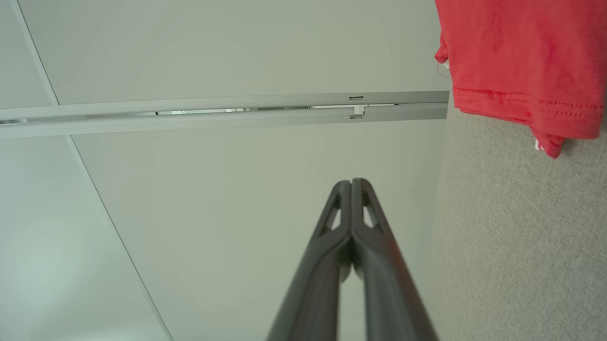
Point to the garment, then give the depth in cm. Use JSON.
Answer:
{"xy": [524, 33], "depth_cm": 14.1}

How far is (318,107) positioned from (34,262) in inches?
25.86

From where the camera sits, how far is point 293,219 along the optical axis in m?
0.56

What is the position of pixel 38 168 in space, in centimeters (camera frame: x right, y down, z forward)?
(-44.9, -0.4, 56.9)

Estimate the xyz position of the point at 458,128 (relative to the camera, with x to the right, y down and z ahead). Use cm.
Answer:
(15.7, -4.3, 29.8)

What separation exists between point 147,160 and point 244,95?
200mm

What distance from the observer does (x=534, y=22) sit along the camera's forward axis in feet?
0.44

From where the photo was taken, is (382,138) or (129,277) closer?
(382,138)

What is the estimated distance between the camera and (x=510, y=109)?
0.548ft

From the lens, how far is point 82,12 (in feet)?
1.54

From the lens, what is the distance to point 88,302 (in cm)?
71.0

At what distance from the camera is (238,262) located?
632mm

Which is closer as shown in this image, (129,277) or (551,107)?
(551,107)

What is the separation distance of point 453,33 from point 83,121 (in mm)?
545

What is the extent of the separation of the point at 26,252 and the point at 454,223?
2.592ft

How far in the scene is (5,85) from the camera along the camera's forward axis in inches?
22.07

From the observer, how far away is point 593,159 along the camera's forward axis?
13.7 centimetres

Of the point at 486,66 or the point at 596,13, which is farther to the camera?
the point at 486,66
